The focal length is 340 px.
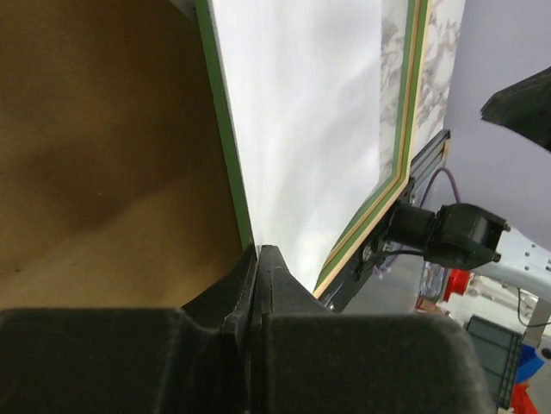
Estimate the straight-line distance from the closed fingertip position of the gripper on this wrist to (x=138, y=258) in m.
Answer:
0.078

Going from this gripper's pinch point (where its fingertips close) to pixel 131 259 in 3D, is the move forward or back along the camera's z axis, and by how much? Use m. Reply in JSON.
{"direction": "forward", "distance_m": 0.031}

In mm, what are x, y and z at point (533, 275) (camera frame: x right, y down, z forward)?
(322, 81, 420)

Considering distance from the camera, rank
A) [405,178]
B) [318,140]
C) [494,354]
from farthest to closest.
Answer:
[494,354] → [405,178] → [318,140]

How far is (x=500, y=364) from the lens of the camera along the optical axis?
7.571 feet

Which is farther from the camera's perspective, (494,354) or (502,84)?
(494,354)

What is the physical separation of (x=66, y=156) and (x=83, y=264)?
52mm

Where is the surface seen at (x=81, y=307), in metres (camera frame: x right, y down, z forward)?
(-0.097, 0.047, 0.165)

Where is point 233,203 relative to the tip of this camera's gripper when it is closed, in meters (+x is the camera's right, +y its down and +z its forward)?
(-0.024, -0.024, 0.082)

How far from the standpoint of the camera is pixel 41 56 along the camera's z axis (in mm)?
124

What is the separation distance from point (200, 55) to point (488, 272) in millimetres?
449

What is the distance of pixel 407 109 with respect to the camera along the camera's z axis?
1.467 feet

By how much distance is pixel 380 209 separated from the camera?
445mm

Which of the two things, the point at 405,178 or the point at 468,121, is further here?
the point at 468,121

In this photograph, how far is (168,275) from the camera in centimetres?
20.4

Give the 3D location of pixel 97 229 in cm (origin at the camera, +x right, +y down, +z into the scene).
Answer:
(-8.6, 0.9, 16.1)

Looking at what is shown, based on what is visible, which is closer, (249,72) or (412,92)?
(249,72)

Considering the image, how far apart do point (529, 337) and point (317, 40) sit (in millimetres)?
880

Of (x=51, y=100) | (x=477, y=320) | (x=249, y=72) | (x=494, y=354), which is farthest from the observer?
(x=477, y=320)

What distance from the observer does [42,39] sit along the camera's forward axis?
0.123 m

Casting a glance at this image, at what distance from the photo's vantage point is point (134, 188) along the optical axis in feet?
0.558

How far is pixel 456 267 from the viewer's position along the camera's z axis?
0.460m

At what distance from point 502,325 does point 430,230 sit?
2741mm

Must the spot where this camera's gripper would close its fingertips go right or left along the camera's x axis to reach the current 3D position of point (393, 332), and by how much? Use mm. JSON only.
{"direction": "right", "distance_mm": 18}

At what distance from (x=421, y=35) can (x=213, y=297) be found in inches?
16.73

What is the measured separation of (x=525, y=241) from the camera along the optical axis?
435 mm

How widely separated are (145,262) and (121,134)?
0.235 feet
